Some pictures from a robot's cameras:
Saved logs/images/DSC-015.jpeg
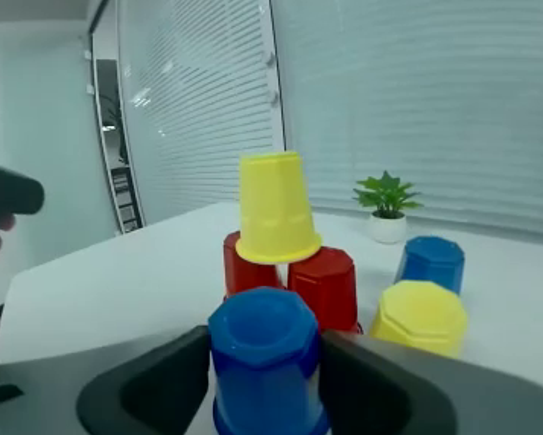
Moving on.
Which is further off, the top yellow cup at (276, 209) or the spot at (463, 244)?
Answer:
The spot at (463, 244).
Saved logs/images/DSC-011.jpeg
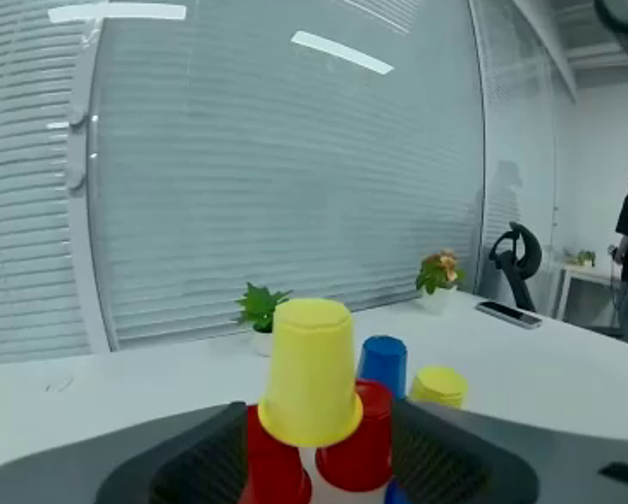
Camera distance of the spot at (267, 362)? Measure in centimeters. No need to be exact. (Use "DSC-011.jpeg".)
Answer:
36 cm.
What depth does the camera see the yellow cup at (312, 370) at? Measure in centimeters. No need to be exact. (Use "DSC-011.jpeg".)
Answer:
14 cm.
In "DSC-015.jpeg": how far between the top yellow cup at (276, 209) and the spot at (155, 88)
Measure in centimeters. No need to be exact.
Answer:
104 cm.
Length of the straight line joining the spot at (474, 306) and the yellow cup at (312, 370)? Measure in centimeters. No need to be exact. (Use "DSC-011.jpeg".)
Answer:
66 cm.
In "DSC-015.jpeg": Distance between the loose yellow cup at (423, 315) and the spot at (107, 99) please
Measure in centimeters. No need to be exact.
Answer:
260 cm.
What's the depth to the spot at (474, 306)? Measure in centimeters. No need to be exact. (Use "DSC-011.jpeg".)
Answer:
62 cm.
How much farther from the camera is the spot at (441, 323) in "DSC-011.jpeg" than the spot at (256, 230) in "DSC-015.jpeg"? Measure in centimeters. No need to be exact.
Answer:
35 cm.
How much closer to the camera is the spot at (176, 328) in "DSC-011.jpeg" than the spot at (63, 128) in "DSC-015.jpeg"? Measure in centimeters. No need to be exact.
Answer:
109 cm.
